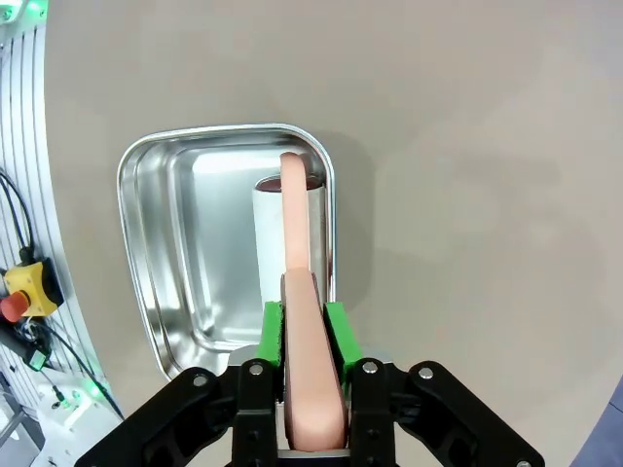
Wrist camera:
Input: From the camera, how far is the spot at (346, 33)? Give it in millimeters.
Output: 204 mm.
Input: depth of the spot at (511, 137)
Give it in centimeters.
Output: 21.8 cm.
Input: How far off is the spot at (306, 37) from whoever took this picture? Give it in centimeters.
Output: 20.7 cm.
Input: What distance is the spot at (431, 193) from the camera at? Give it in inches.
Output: 9.2 in.
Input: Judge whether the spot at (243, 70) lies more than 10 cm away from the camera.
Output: Yes.
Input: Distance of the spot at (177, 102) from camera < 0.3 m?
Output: Yes.
